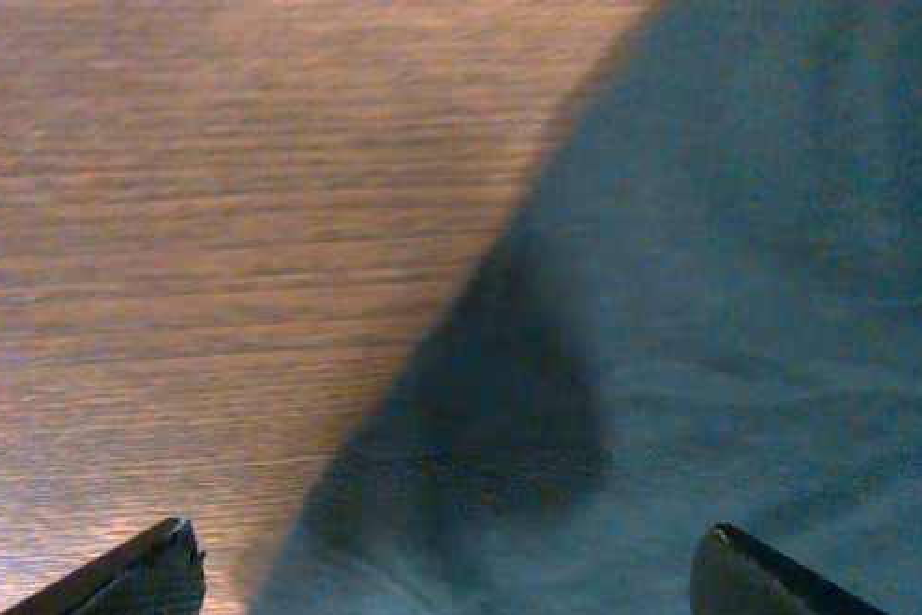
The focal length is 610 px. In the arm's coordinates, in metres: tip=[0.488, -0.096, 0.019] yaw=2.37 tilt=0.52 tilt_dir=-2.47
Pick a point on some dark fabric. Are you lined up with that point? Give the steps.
Dark fabric: pixel (735, 346)
Where the gripper would land: (436, 516)
Error right in the image: about 0.063 m
Error up in the image: about 0.035 m
Image right, in the arm's axes = (cos(yaw), sin(yaw)) = (cos(2.37), sin(2.37)) = (-0.717, 0.697)
Image up, in the arm's axes = (-sin(yaw), cos(yaw)) = (-0.697, -0.717)
Move = error right * image right + error up * image up = 0.063 * (-0.717, 0.697) + 0.035 * (-0.697, -0.717) = (-0.070, 0.019) m
Target = tip + move = (0.488, -0.096) + (-0.070, 0.019) = (0.418, -0.077) m
Distance to move = sqrt((-0.070)^2 + 0.019^2) = 0.073 m
Lined up (within 0.02 m)? 0.073 >= 0.02, so no
